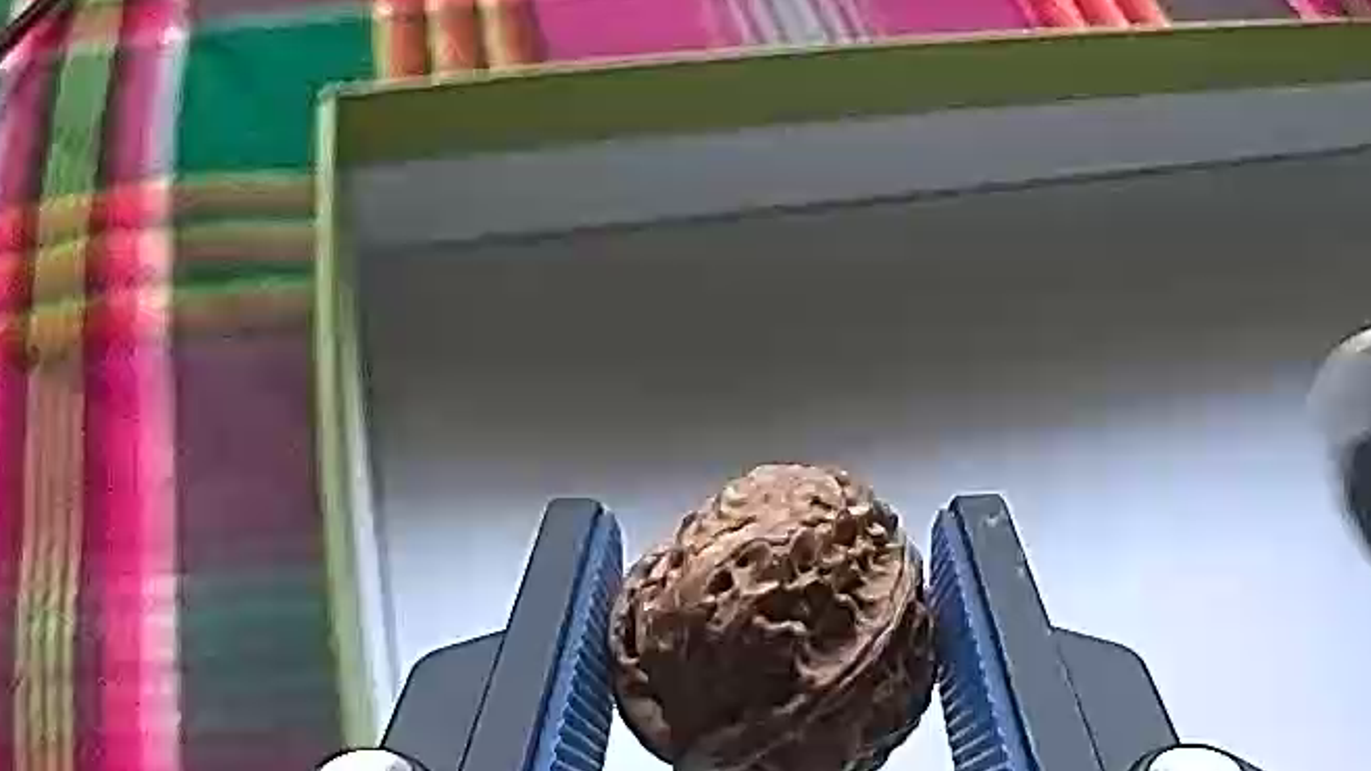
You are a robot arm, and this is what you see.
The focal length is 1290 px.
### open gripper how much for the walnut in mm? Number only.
29

